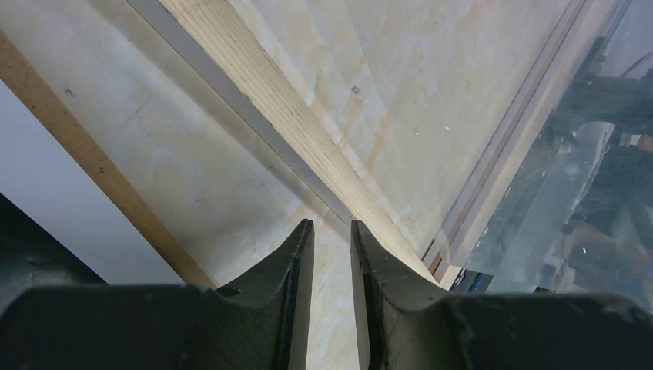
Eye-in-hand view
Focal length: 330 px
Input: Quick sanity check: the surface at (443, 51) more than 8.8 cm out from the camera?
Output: yep
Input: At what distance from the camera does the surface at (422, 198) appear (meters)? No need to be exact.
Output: The surface at (422, 198) sits about 0.26 m away.
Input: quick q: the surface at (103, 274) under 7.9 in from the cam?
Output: yep
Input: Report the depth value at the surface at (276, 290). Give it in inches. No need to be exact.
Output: It's about 3 in away.
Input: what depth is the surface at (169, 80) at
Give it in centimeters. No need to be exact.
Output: Depth: 11 cm.
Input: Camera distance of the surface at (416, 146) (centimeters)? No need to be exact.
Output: It's about 23 cm away.
